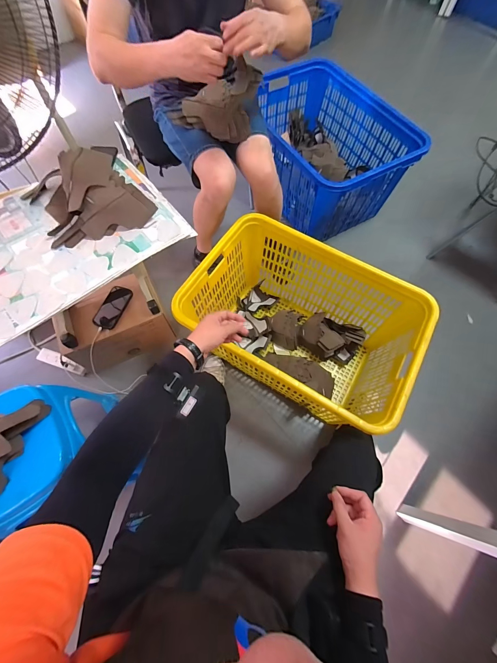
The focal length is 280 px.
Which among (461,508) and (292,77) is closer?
(461,508)

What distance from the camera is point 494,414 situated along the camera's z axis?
1181 mm

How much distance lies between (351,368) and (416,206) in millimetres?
1083

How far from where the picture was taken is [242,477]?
109.8 cm

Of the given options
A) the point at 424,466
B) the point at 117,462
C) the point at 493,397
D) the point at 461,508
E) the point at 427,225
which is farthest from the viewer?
the point at 427,225

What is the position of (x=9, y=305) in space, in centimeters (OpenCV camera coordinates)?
(-53.0, -5.7, 62.8)

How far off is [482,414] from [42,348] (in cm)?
199.5

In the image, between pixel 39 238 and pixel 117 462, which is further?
pixel 39 238

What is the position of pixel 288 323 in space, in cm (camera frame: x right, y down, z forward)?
(17.0, -3.5, 119.6)

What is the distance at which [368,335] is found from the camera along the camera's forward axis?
1.210 meters

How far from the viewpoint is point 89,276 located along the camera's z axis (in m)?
0.663

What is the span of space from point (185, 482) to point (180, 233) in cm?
56.5

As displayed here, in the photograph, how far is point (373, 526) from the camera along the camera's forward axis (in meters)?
0.488

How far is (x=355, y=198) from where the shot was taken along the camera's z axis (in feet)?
4.281

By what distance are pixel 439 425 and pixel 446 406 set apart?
10.4 cm

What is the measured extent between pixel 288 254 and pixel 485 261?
3.938 feet

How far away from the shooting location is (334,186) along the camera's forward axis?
1151 millimetres

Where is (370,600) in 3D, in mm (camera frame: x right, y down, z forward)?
(184, 407, 430)

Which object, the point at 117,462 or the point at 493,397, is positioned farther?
the point at 493,397

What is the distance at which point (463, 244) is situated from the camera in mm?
1467

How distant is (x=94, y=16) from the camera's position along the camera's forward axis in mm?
749

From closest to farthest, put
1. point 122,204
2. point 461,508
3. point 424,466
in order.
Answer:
point 122,204
point 461,508
point 424,466

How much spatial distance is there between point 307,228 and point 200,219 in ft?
1.979
